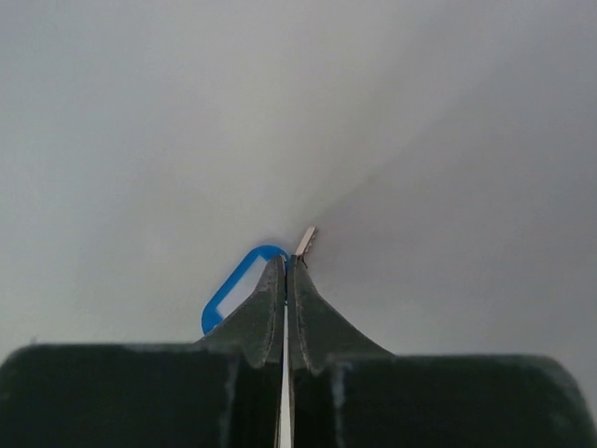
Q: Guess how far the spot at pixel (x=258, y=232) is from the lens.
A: 6.2 in.
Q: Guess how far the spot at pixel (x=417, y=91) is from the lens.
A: 5.5 in.
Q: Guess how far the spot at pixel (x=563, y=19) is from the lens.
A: 5.0 in.
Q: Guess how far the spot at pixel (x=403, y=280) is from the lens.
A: 5.7 in.
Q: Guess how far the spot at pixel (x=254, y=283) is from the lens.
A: 6.3 in.
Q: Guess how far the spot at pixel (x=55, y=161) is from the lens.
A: 7.1 in.
